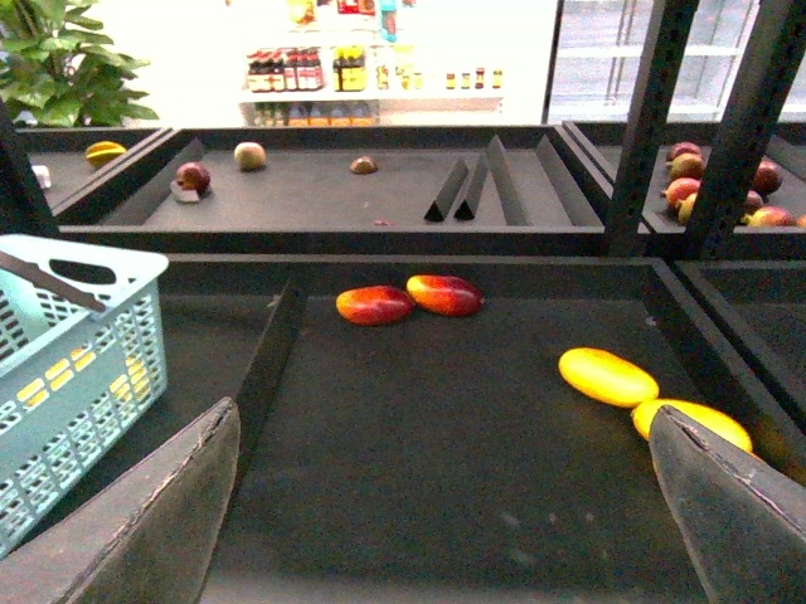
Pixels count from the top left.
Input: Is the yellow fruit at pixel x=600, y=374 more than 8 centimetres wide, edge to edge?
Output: no
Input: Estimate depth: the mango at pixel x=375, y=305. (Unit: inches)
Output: about 31.1 inches
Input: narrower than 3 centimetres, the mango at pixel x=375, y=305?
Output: no
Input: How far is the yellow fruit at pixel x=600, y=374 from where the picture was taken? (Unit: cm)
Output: about 63.6 centimetres
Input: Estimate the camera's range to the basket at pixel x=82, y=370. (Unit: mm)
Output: about 506 millimetres
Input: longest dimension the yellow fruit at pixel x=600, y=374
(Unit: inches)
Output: about 4.8 inches
